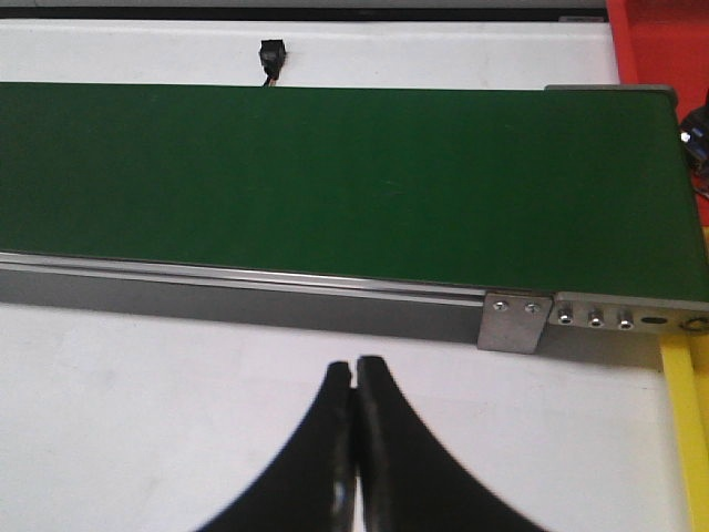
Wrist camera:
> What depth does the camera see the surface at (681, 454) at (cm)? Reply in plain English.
Depth: 26.6 cm.
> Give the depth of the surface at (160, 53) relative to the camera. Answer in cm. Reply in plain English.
Maybe 53.4 cm.
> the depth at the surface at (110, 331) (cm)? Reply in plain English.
Depth: 37.4 cm.
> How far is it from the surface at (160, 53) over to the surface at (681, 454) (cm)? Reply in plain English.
Just about 52.6 cm.
